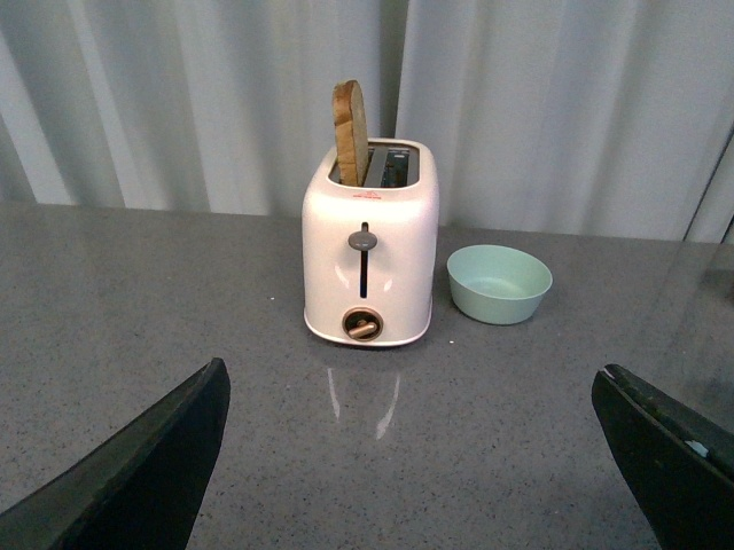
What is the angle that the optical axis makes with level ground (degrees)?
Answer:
30
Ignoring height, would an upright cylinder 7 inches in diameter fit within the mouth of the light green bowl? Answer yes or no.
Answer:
No
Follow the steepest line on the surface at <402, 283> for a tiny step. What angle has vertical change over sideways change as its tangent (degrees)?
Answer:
88
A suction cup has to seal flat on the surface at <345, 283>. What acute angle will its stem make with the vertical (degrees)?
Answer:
90
